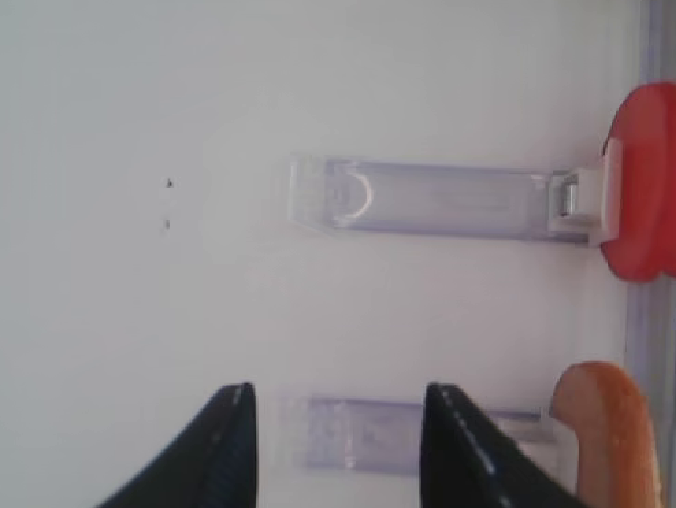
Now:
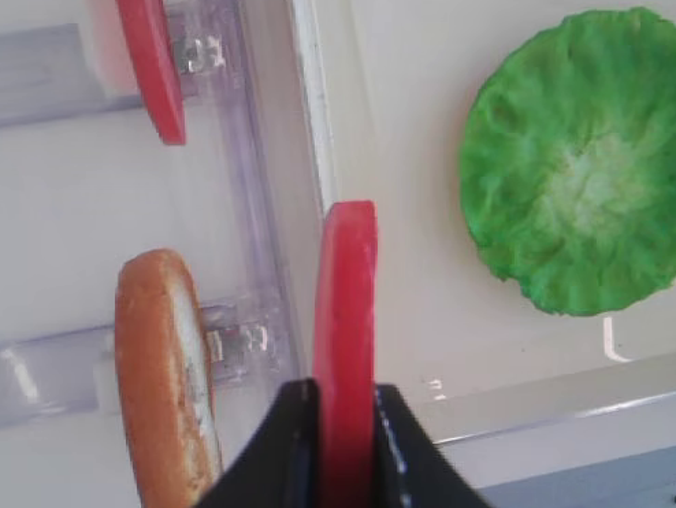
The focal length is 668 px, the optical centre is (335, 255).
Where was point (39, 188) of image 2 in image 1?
[472, 287]
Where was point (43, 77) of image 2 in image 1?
[498, 204]
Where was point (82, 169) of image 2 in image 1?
[509, 280]
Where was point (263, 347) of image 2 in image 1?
hidden
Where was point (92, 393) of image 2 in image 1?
hidden
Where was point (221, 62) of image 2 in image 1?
hidden
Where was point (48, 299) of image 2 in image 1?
[456, 377]
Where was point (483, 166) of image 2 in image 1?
out of view
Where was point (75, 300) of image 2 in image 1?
[476, 384]
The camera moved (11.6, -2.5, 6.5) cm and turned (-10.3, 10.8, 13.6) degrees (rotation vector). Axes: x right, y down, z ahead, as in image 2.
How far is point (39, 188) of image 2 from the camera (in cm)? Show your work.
Same point in image 1: (472, 287)
Lens distortion: small
Without the rotation = (472, 287) rotated by (10.3, -10.8, -13.6) degrees = (335, 150)
Parallax in x = 335 − 39 = 296 px
Pixels from centre = 335 − 335 = 0 px
Depth = (focal length × move right − pixels from centre × move ahead) / parallax = (668 × 11.6 − 0 × 6.5) / 296 = (7748.8 − 0) / 296 = 7748.8 / 296 = 26.2 cm
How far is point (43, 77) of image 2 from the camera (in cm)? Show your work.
Same point in image 1: (498, 204)
Lens distortion: small
Without the rotation = (498, 204) rotated by (10.3, -10.8, -13.6) degrees = (342, 61)
Parallax in x = 342 − 43 = 299 px
Pixels from centre = 342 − 335 = 7 px
Depth = (focal length × move right − pixels from centre × move ahead) / parallax = (668 × 11.6 − 7 × 6.5) / 299 = (7748.8 − 45.5) / 299 = 7703.3 / 299 = 25.8 cm
